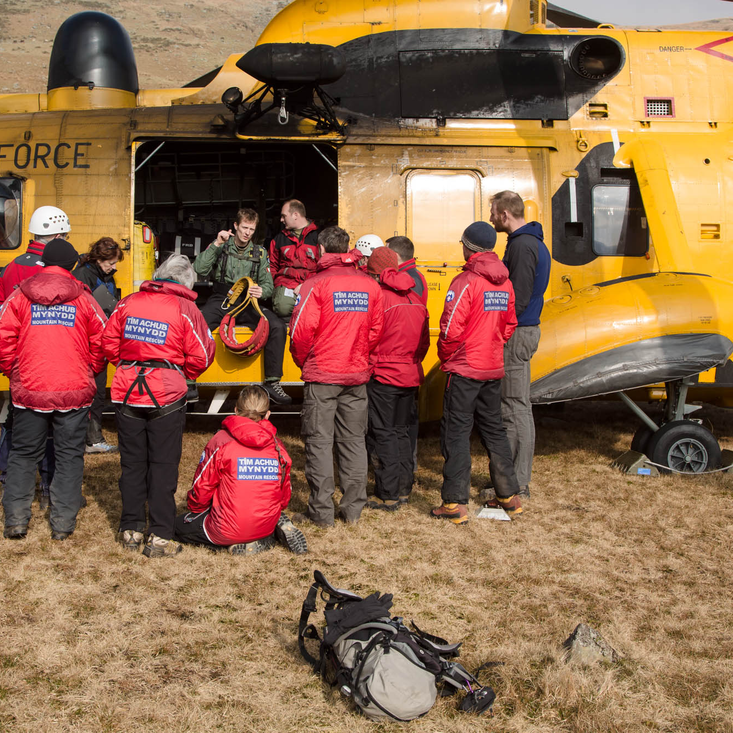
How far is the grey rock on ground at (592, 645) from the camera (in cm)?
375.8
